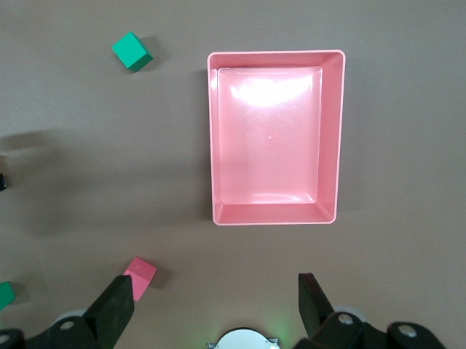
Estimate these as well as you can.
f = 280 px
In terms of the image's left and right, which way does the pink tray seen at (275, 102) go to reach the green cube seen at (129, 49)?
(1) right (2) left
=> 2
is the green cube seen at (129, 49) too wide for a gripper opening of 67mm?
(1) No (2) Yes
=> 1
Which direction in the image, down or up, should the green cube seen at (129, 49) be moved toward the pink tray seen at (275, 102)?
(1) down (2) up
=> 1
